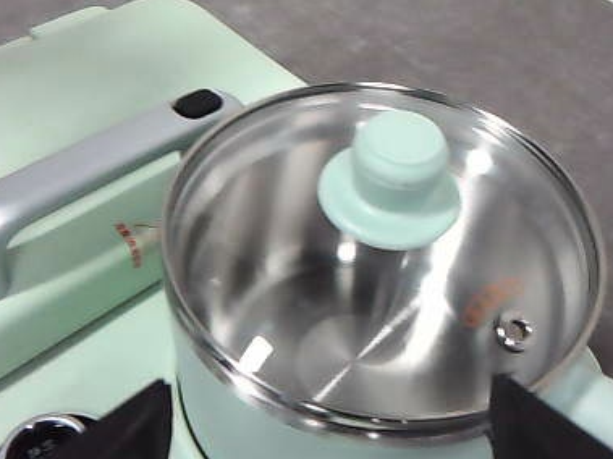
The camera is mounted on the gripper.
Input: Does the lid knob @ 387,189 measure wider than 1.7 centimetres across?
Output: yes
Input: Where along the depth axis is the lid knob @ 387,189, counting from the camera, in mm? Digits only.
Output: 229
